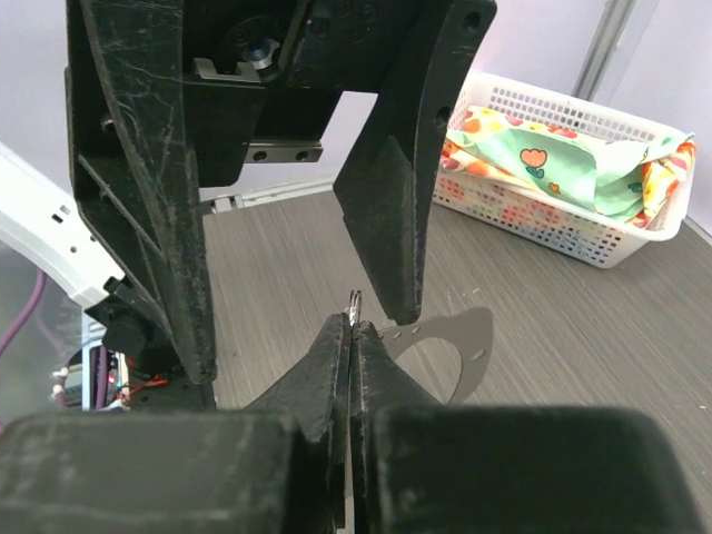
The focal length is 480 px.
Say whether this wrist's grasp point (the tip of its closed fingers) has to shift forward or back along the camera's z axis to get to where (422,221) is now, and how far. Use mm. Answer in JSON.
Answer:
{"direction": "forward", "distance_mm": 28}

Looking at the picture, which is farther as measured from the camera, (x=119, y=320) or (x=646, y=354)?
(x=646, y=354)

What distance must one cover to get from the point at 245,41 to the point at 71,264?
0.30 metres

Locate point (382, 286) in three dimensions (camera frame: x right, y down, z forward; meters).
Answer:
(0.011, 0.008, 0.194)

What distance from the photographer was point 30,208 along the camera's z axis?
0.37m

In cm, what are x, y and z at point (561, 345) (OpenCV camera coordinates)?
(24.0, 9.2, 55.7)

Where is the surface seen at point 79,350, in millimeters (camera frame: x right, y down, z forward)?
(-305, 93, 529)

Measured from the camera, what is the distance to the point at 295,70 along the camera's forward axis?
16.1 cm

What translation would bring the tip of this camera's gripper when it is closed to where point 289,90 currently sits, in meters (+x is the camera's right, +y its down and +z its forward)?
(-0.023, -0.085, 0.030)

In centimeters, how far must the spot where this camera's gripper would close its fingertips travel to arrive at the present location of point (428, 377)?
39.7

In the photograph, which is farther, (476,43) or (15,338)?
(15,338)

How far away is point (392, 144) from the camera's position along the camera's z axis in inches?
7.04

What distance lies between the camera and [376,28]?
0.523 ft

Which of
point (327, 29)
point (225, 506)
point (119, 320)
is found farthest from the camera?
point (119, 320)

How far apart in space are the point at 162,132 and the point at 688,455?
1.867 ft

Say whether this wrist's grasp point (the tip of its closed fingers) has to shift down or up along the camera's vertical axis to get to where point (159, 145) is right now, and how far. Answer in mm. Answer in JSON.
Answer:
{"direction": "up", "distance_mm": 51}

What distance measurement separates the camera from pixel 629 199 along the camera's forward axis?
615 millimetres

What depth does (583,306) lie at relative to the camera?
59.8cm

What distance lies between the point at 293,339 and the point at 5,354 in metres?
0.31

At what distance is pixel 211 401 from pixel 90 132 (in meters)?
0.40

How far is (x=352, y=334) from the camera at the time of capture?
0.13 meters

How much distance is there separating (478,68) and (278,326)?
0.53 m

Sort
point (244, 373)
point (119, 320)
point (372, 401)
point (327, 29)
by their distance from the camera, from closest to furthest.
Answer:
1. point (372, 401)
2. point (327, 29)
3. point (119, 320)
4. point (244, 373)

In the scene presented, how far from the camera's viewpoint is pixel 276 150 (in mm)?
201

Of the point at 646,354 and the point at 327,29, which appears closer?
the point at 327,29

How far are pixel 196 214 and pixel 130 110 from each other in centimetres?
3.0

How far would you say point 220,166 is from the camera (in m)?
0.18
